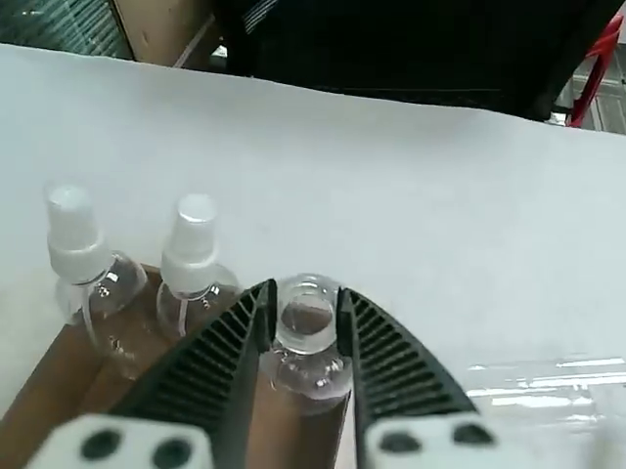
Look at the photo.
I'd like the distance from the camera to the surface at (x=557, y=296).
11.5 inches.
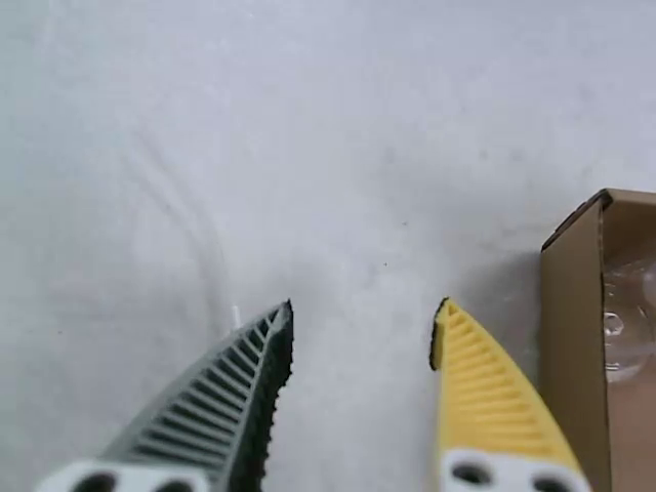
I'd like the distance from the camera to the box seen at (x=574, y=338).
6.1 inches.
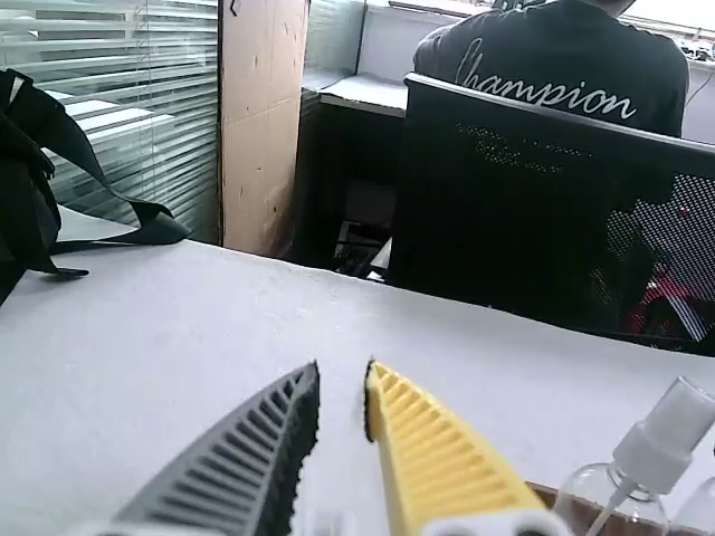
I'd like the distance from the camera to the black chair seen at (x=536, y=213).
21.5 inches.
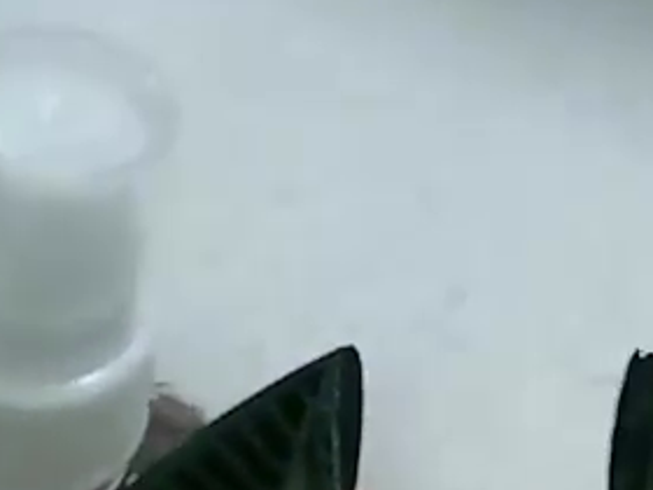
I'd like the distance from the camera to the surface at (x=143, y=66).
13.4 inches.
